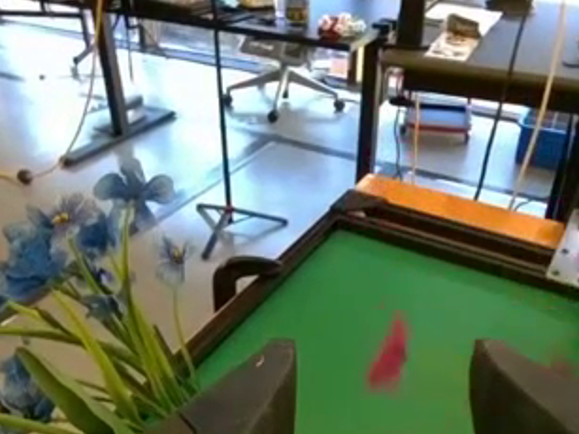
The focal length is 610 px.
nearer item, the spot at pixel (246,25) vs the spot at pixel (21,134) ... the spot at pixel (246,25)
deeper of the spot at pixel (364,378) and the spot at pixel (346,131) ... the spot at pixel (346,131)
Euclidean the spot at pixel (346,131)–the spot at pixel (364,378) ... 267 centimetres
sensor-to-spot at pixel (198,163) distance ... 291 centimetres
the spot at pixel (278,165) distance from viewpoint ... 287 centimetres
